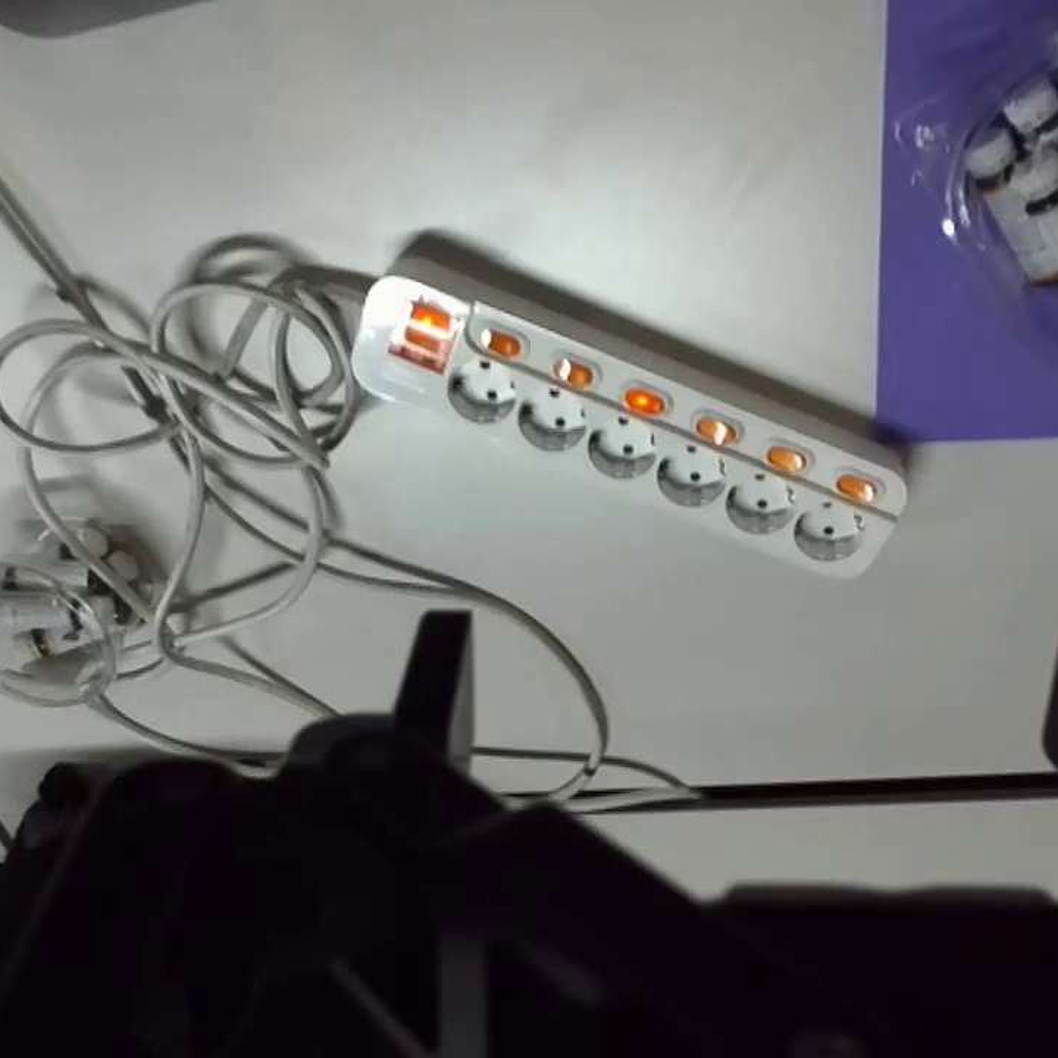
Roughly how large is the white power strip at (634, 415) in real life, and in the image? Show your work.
Real size: about 31.3 cm
Edges: (364, 307), (896, 520)
Apparent size = sqrt((896 - 364)^2 + (520 - 307)^2) = 573 px
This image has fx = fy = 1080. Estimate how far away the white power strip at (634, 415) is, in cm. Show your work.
Distance = focal length * real size / apparent size = 1080 * 31.3 / 573 = 59.0 cm
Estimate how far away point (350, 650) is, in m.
0.758
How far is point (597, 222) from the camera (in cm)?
57.4
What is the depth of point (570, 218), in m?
0.576
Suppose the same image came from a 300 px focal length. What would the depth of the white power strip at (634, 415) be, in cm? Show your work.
Distance = focal length * real size / apparent size = 300 * 31.3 / 573 = 16.4 cm
